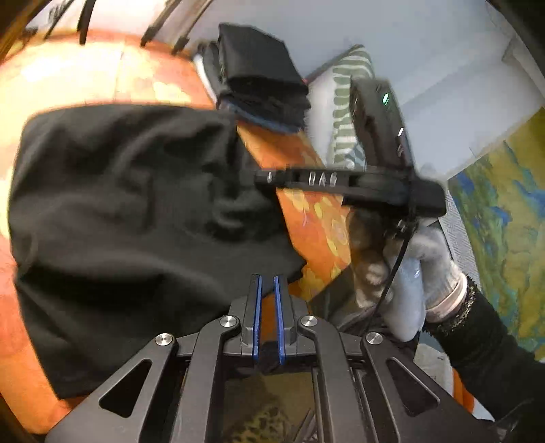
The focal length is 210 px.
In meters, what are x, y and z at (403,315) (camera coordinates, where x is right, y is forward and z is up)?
(0.126, 0.154, -0.084)

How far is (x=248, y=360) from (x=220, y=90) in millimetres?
361

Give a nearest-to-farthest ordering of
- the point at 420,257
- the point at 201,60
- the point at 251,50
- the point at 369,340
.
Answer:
the point at 369,340
the point at 420,257
the point at 251,50
the point at 201,60

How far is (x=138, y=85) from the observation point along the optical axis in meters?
0.220

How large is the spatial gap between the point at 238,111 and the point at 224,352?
367 millimetres

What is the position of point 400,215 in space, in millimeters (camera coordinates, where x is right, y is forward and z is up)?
(95, 130, 7)

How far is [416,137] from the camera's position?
1092 mm

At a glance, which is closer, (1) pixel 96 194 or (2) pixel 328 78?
(1) pixel 96 194

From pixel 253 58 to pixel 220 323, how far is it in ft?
1.355

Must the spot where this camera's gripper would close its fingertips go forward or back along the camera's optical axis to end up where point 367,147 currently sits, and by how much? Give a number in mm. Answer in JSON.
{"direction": "forward", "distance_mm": 28}

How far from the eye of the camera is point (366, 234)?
0.168m

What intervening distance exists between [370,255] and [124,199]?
205 millimetres

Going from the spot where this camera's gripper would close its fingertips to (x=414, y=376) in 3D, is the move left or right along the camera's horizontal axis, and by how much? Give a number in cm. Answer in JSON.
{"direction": "right", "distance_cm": 4.8}

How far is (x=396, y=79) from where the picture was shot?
74.2cm

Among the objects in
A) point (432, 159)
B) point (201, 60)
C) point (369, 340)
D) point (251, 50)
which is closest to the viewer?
point (369, 340)

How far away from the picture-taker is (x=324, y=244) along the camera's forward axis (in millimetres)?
381

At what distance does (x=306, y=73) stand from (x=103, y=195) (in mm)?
827

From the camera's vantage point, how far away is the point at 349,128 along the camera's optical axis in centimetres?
62.3

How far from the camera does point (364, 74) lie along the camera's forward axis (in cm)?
56.0

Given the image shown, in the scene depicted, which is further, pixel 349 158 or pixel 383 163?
pixel 349 158

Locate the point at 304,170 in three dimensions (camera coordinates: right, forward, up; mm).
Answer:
(28, 160, 43)

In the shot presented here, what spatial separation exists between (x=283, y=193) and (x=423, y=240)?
24.9 centimetres

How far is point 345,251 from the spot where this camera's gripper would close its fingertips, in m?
0.354

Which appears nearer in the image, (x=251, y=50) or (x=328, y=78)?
(x=251, y=50)

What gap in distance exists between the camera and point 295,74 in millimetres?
349

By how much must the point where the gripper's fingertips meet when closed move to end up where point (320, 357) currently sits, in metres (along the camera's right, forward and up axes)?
(0.017, -0.072, -0.009)

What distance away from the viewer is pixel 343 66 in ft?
1.847
